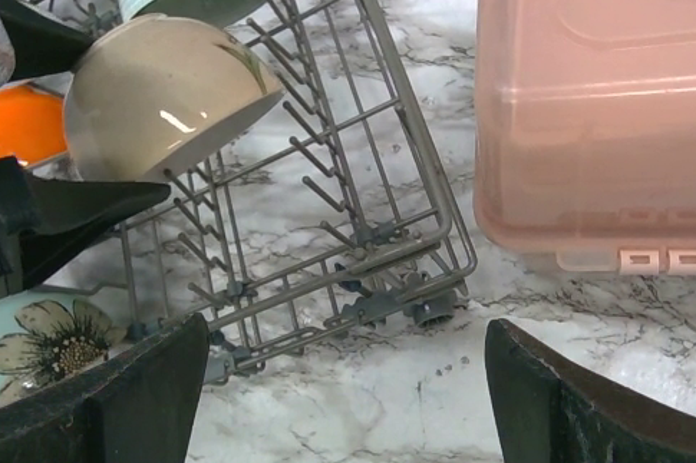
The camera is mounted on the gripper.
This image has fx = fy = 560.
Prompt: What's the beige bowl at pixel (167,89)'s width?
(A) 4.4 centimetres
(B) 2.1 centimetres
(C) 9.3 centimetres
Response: C

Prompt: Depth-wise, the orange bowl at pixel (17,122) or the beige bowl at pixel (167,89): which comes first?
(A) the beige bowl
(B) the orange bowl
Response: A

